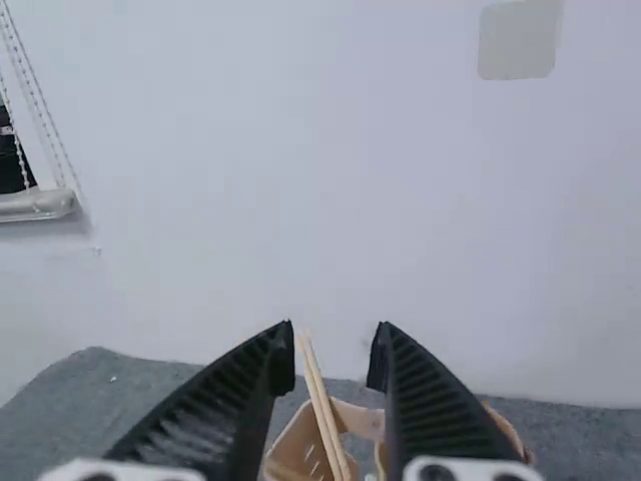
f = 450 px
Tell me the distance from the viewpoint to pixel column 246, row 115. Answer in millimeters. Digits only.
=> 454
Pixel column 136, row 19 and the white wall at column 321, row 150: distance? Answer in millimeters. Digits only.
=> 220
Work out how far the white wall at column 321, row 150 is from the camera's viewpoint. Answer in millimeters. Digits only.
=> 446
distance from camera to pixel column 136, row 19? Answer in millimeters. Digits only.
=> 445
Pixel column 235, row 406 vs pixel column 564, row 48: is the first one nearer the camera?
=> Yep
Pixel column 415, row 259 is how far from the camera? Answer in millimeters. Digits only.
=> 469
